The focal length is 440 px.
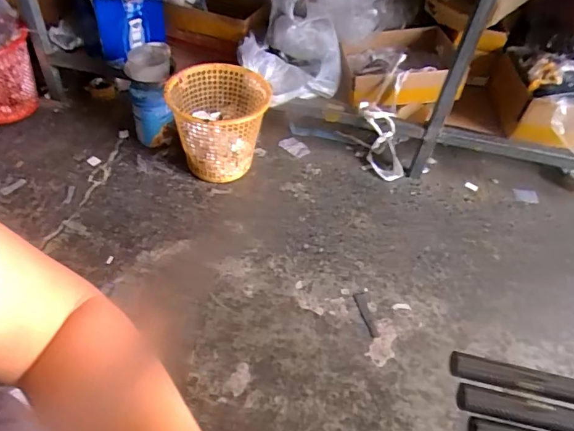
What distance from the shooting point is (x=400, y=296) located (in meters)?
1.096

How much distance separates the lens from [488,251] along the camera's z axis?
121.8 cm

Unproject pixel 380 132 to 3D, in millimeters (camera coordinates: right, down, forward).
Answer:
(277, -247, 1301)

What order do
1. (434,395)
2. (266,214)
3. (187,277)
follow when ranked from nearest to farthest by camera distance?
(434,395) < (187,277) < (266,214)

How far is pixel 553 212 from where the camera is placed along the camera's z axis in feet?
4.325

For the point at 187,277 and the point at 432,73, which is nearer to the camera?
the point at 187,277

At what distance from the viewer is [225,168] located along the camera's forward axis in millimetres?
1225

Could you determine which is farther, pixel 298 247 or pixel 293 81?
pixel 293 81

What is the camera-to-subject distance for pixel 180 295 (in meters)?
1.032

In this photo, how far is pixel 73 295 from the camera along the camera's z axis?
30.4 cm

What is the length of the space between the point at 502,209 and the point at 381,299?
51.1cm

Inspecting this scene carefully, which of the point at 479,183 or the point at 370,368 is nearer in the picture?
the point at 370,368

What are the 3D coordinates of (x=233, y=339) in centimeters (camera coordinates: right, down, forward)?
(-11.9, 27.0, 97.5)

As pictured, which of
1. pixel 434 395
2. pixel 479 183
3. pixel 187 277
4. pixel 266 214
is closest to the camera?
pixel 434 395

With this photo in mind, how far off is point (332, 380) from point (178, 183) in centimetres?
68.0

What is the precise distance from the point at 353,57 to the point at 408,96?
0.771ft

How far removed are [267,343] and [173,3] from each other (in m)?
1.073

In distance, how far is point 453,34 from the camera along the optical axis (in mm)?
1358

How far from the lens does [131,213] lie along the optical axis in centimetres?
117.6

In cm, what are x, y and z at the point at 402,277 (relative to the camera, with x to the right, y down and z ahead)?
(29.2, 15.5, 113.4)

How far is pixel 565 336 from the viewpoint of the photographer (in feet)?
3.505

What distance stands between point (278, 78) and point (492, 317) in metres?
0.862

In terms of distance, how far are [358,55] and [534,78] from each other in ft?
1.665
